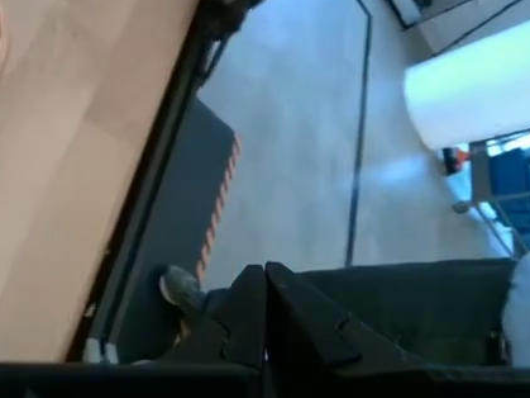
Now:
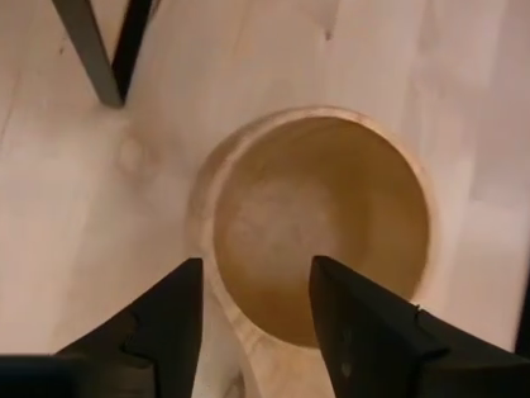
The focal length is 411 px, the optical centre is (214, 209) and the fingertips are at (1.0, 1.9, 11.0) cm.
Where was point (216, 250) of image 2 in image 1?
out of view
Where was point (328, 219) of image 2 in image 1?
out of view
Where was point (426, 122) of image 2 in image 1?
[58, 48]
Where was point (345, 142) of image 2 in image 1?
out of view
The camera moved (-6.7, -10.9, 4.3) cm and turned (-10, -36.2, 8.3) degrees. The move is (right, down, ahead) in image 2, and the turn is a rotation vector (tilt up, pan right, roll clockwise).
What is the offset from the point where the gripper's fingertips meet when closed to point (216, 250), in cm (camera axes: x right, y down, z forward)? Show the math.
Match in image 1: out of view, so can't triangulate
Estimated depth ~ 15.7 cm
Right of the camera = (x - centre x) * depth / focal length = (216 - 214) * 15.7 / 411 = 0.1 cm
Down from the camera = (y - centre y) * depth / focal length = (250 - 209) * 15.7 / 411 = 1.6 cm
From the fingertips = (right, down, depth) - fingertips = (0.1, 1.6, 15.7) - (1.0, 1.9, 11.0) = (-0.9, -0.3, 4.7) cm
Between the fingers? no
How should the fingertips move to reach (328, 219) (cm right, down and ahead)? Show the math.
Match in image 1: out of view, so can't triangulate
Estimated depth ~ 19.9 cm
Right of the camera = (x - centre x) * depth / focal length = (328 - 214) * 19.9 / 411 = 5.5 cm
Down from the camera = (y - centre y) * depth / focal length = (219 - 209) * 19.9 / 411 = 0.5 cm
From the fingertips = (right, down, depth) - fingertips = (5.5, 0.5, 19.9) - (1.0, 1.9, 11.0) = (4.5, -1.4, 8.9) cm
Between the fingers? no
